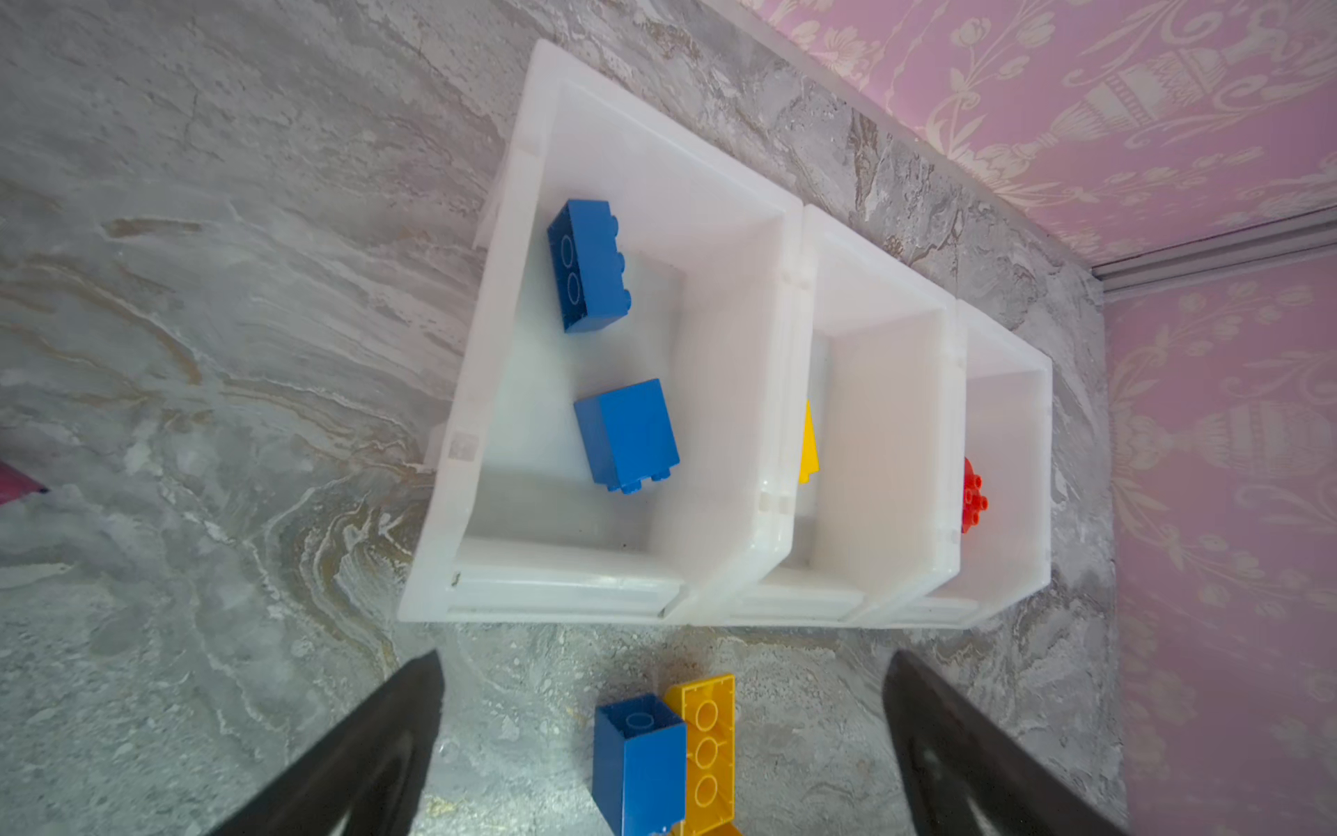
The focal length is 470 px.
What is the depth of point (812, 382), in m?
0.31
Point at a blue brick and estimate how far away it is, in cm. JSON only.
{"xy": [582, 230], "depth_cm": 20.0}
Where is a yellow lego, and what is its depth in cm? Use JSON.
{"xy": [702, 701], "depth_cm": 22.8}
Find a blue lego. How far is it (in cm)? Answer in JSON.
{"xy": [624, 416], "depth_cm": 20.3}
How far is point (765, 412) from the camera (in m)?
0.19
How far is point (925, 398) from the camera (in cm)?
25.6
